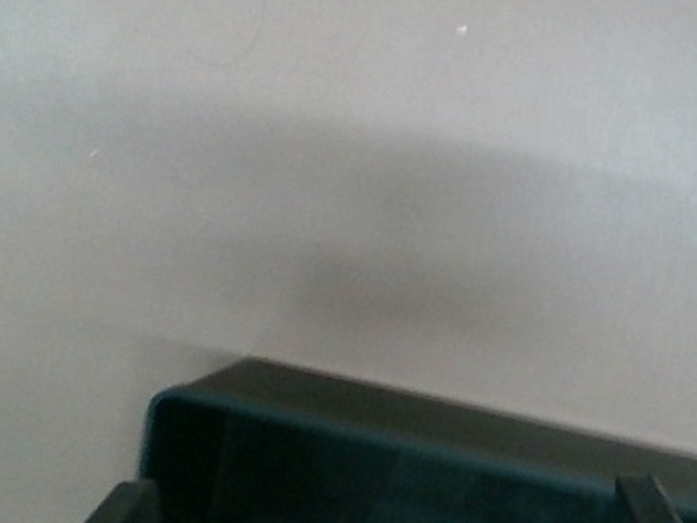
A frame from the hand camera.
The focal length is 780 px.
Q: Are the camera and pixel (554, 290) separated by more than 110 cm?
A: no
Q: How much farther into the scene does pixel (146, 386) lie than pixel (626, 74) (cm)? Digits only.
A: 8.7
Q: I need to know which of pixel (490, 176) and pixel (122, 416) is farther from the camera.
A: pixel (122, 416)
